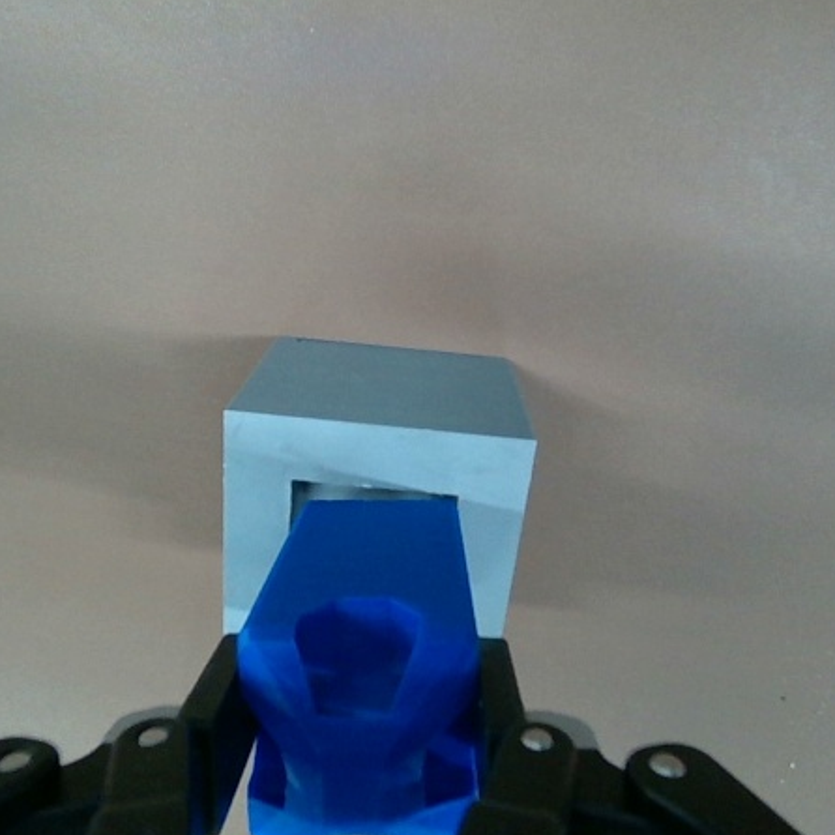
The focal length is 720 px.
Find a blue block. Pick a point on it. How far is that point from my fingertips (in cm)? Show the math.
Where the fingertips would meet: pixel (375, 659), depth: about 15.5 cm
Blue block: pixel (360, 635), depth: about 15.4 cm
Ahead = object depth - fingertip depth = 15.4 - 15.5 = -0.1 cm
Right of the fingertips: about -0.3 cm
Down from the fingertips: about -0.5 cm
Distance = sqrt(ahead^2 + right^2 + down^2) = sqrt((-0.1)^2 + (-0.3)^2 + (-0.5)^2) = 0.6 cm
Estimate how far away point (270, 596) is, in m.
0.155
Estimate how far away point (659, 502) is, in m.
0.303
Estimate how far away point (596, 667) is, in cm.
33.4
